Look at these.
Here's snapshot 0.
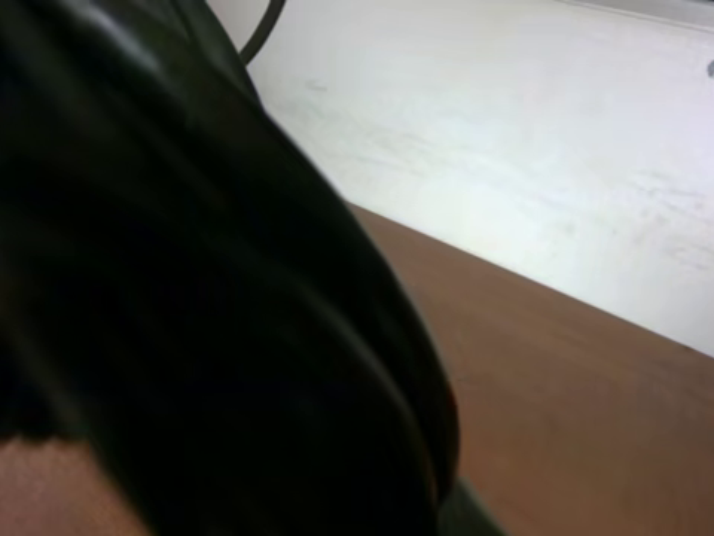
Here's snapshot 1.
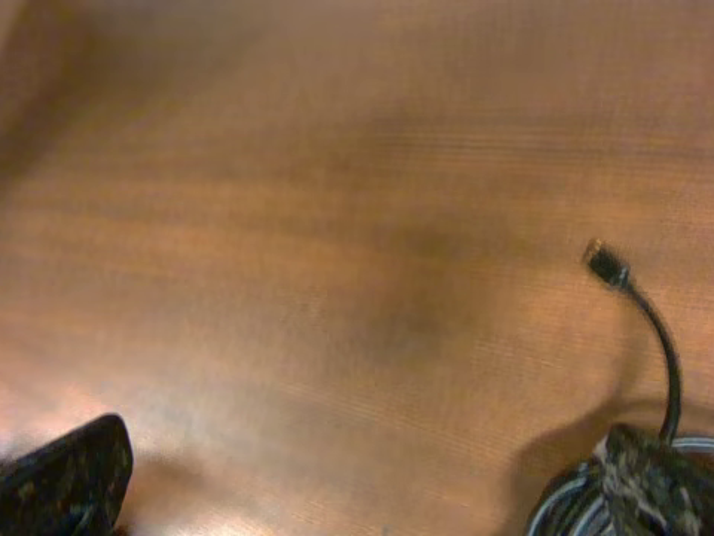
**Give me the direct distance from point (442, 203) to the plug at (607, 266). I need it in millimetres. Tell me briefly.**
The actual distance between point (442, 203) and the plug at (607, 266) is close to 114 millimeters.

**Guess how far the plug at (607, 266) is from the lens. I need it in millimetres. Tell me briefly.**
The estimated depth of the plug at (607, 266) from the camera is 270 millimeters.

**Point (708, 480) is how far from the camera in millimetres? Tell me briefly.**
Measured from the camera, point (708, 480) is 68 millimeters away.

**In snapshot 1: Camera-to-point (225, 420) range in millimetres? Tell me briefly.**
Point (225, 420) lies at roughly 371 millimeters from the camera.

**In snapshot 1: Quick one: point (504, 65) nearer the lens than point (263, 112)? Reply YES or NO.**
YES.

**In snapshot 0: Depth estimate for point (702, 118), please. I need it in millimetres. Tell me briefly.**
The z-distance from the camera to point (702, 118) is 541 millimeters.

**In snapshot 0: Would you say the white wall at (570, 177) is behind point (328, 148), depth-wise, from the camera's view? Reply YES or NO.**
NO.

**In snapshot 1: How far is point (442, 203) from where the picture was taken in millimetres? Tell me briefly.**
From where the picture was taken, point (442, 203) is about 335 millimeters away.

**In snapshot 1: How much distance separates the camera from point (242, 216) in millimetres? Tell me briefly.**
Point (242, 216) lies at roughly 429 millimeters from the camera.

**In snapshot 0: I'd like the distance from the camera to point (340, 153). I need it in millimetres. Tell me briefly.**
From the lens, point (340, 153) is about 819 millimeters away.

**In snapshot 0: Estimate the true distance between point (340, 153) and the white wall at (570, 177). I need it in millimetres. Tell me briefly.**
The estimated distance from the white wall at (570, 177) to point (340, 153) is 370 millimeters.

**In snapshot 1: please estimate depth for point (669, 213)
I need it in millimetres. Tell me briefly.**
From where the picture was taken, point (669, 213) is about 263 millimeters away.

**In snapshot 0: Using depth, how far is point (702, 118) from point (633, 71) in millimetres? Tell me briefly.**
From point (702, 118) to point (633, 71) it is 95 millimeters.

